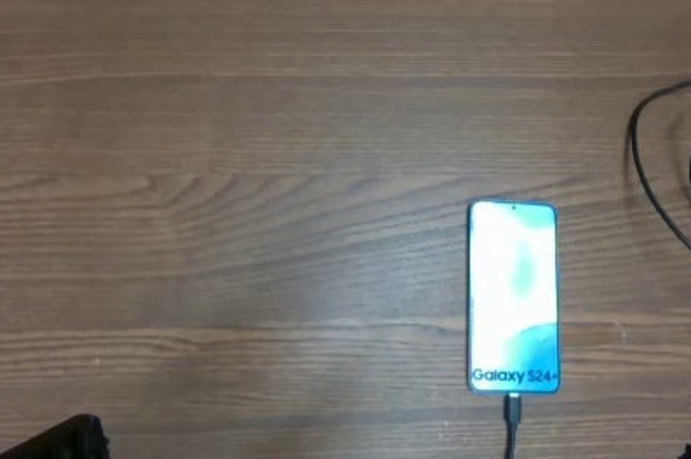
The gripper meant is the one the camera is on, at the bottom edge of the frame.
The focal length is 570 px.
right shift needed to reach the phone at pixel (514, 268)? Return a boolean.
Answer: true
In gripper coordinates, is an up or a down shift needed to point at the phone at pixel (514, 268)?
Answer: Down.
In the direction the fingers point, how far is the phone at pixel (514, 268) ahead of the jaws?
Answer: Approximately 34.1 cm.
